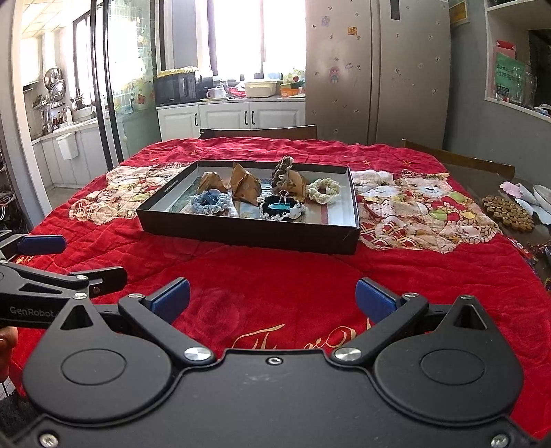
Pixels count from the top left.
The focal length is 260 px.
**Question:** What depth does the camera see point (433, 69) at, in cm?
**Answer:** 113.4 cm.

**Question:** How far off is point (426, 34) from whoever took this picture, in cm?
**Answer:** Close to 102.8 cm.

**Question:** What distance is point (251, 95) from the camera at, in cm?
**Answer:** 193.5 cm, roughly.

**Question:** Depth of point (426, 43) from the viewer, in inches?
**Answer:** It's roughly 41.8 in from the lens.

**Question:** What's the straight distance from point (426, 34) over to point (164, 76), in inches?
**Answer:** It comes to 82.4 in.

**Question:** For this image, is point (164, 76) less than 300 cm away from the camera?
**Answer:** yep

